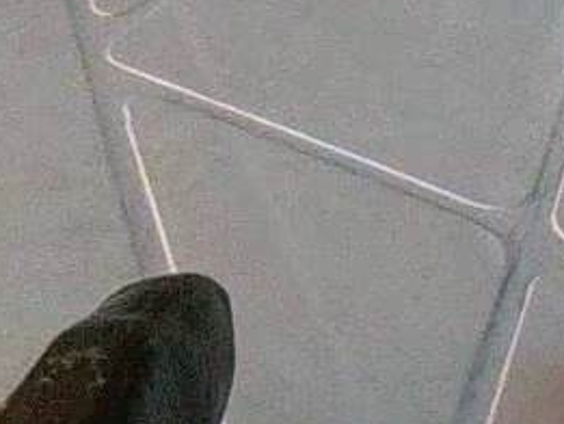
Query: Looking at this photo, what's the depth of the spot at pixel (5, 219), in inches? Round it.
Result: Its depth is about 7 in.
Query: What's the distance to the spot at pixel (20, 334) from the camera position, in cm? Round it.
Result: I'd say 14 cm.
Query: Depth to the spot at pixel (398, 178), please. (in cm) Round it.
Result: Depth: 18 cm.
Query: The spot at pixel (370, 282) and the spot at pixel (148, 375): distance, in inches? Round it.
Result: It's about 3 in.
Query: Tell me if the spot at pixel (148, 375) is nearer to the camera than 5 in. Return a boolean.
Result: True
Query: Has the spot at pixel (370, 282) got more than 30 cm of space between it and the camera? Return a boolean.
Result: False
